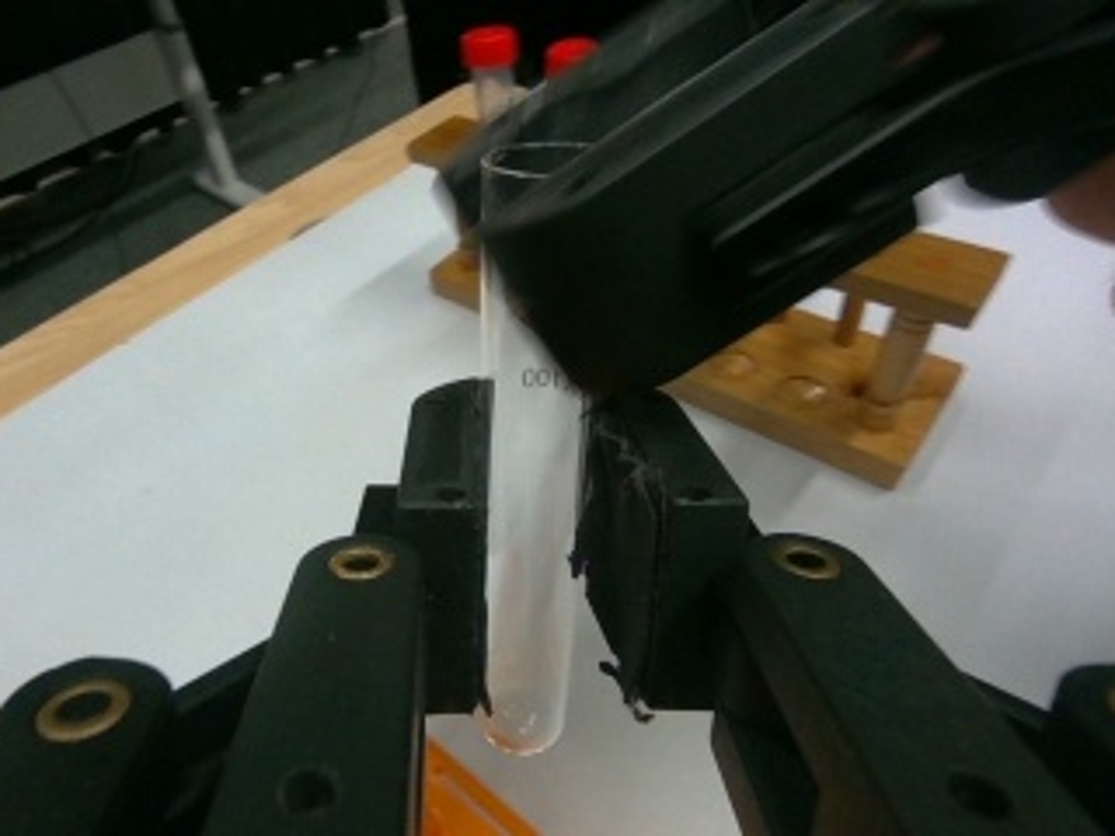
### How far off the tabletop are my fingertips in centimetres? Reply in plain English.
The tips are 15.3 centimetres up.

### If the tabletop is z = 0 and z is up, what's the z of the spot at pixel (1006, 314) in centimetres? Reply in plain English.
Its height is 0.0 centimetres.

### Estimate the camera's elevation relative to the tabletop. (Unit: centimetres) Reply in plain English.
It's 24.0 centimetres up.

